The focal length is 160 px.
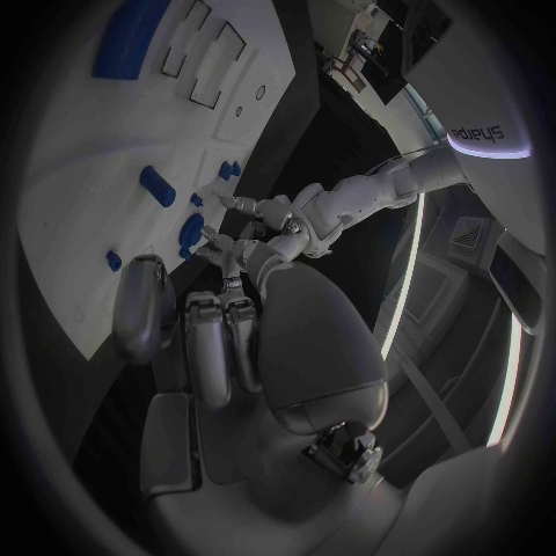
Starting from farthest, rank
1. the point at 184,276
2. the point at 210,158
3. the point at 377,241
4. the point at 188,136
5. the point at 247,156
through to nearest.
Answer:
1. the point at 377,241
2. the point at 184,276
3. the point at 247,156
4. the point at 210,158
5. the point at 188,136

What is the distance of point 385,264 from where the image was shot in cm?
113.7

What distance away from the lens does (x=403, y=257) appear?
208.3 cm

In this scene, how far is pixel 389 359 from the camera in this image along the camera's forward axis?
67.59 inches

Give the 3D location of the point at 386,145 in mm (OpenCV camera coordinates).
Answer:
(1033, -971, 1015)

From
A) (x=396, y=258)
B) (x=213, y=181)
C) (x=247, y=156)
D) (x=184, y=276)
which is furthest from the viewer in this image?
(x=396, y=258)

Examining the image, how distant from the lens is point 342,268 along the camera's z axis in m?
1.054

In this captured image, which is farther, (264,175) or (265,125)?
(264,175)

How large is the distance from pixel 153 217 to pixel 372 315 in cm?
139.4

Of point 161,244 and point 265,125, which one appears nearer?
point 161,244

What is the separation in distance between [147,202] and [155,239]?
70mm

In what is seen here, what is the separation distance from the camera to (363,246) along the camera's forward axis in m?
1.085

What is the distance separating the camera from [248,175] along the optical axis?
38.6 cm

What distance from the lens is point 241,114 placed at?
185 millimetres

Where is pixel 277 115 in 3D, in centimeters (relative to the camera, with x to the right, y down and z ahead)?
(0.8, -30.6, 29.3)

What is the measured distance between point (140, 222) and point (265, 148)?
35.2cm

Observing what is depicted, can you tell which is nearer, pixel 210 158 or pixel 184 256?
pixel 210 158

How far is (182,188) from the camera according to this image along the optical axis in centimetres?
18.8

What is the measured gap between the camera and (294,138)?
0.526 metres

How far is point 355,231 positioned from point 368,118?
0.907 metres

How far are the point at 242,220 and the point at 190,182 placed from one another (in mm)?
411

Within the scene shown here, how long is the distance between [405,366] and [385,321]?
0.718 m

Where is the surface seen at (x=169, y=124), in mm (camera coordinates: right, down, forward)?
(-104, -122, 106)
